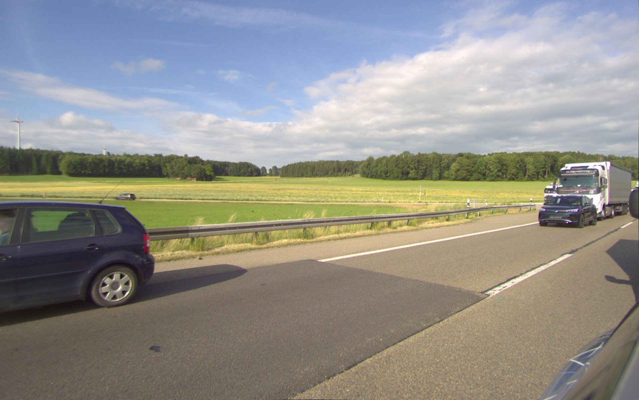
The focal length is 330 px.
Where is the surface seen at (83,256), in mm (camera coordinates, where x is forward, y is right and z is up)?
(4282, -3005, -751)

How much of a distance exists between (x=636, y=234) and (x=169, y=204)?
66.7m

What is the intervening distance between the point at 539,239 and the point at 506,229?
3559 millimetres

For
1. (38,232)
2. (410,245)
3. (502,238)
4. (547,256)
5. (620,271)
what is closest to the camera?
(38,232)

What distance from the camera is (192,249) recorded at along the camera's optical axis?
8.84 m

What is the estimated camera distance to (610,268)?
6.90 m

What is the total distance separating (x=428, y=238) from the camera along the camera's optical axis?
12.2m

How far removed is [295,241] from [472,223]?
41.1 feet

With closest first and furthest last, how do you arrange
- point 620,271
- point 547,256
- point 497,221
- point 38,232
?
point 38,232 < point 620,271 < point 547,256 < point 497,221

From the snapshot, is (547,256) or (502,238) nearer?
(547,256)

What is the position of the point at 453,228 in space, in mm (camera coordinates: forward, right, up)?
(15998, 6689, -1491)

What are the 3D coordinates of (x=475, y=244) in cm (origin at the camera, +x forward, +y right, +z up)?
(1062, 514, -149)

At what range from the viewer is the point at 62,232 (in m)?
4.83

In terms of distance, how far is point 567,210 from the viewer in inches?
658

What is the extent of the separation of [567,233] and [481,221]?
6.88 m

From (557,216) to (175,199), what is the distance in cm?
7323

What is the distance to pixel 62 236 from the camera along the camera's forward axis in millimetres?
4785

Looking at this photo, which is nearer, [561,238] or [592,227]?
[561,238]

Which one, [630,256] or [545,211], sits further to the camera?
[545,211]

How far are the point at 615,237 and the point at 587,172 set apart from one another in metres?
12.0

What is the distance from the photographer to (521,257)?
324 inches

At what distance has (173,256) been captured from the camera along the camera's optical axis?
812cm

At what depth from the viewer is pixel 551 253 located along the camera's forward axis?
8973mm
